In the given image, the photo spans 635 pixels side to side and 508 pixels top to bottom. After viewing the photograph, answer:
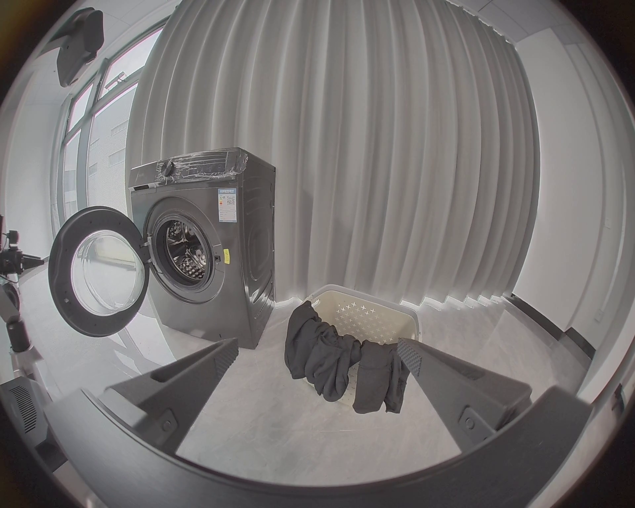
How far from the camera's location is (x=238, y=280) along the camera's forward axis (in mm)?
584

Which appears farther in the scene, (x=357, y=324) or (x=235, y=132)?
(x=235, y=132)

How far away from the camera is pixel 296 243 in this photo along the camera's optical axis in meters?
1.03

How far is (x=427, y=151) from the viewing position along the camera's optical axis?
30.79 inches

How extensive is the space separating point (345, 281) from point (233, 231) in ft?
2.40

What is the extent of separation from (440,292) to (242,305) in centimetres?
131.7

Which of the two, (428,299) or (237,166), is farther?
(428,299)

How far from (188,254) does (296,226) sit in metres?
0.68

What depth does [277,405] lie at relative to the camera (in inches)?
19.19

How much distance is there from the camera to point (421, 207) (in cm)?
89.6

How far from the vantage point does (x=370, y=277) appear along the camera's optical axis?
1049 mm

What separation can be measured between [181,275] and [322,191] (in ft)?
2.69

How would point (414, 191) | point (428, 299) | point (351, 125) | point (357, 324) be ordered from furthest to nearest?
1. point (428, 299)
2. point (414, 191)
3. point (351, 125)
4. point (357, 324)

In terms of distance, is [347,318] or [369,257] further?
[369,257]

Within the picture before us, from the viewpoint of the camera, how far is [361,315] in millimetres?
652

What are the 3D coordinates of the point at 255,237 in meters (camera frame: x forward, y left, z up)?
(0.662, 0.251, 0.065)

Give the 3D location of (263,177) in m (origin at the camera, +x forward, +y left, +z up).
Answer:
(0.684, 0.233, 0.330)

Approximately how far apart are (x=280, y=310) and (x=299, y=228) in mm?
523

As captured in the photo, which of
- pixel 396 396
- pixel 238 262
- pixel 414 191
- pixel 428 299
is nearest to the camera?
pixel 396 396

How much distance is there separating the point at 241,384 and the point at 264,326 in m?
0.34

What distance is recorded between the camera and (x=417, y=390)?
1.762ft

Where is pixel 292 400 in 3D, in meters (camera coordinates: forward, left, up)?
(0.512, 0.093, -0.544)

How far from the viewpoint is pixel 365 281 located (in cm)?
107.2
